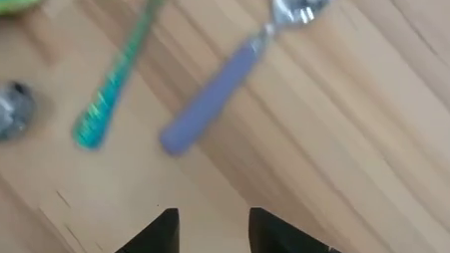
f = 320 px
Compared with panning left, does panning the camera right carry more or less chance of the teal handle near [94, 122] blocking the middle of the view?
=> less
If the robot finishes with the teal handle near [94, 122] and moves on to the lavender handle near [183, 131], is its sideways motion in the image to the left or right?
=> right
